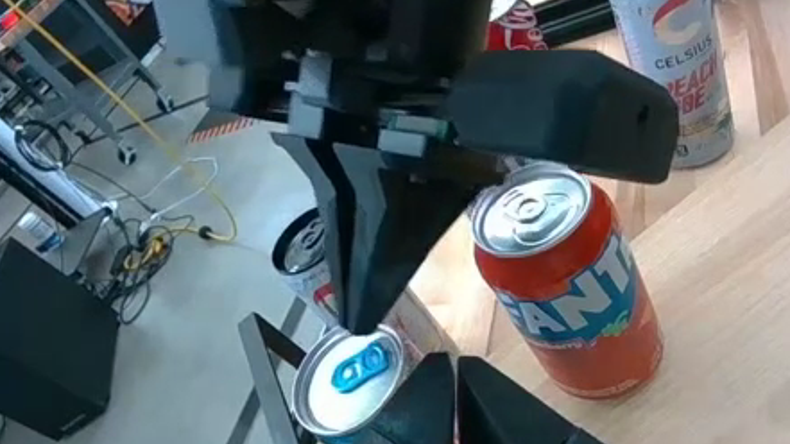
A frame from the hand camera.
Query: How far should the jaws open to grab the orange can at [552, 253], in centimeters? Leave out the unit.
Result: 5.8
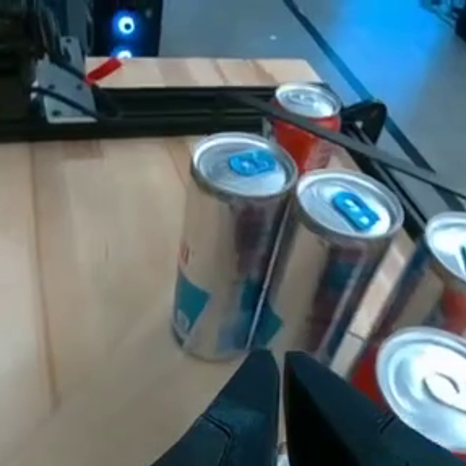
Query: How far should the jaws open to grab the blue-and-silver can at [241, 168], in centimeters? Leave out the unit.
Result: 5.0
